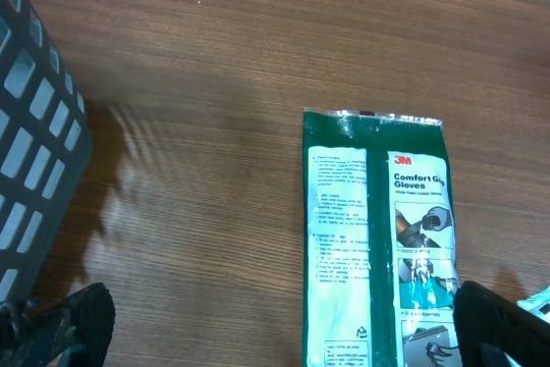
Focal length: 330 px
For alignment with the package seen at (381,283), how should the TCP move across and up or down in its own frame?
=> 0.075 m right, 0.111 m down
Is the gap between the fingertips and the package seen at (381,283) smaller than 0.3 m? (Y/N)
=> Y
